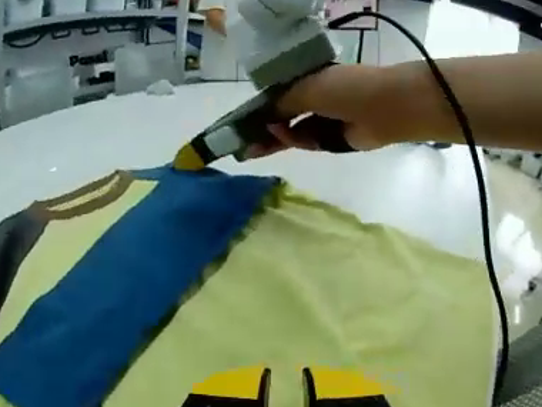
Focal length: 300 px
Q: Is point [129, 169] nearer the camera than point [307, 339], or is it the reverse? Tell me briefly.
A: Point [307, 339], by the look of it.
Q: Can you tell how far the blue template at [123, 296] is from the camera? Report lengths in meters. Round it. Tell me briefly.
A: Looks like 0.18m.
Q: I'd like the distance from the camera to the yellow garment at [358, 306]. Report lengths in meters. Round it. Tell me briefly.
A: It's roughly 0.20m from the lens.
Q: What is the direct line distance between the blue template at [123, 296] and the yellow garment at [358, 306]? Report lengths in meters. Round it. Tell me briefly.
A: Approximately 0.17m.
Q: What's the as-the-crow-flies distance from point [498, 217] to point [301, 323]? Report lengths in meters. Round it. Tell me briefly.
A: About 2.95m apart.
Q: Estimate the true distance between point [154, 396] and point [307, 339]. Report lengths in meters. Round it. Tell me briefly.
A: About 0.10m.
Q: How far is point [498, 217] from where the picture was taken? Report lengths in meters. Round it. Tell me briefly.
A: That's 2.26m.
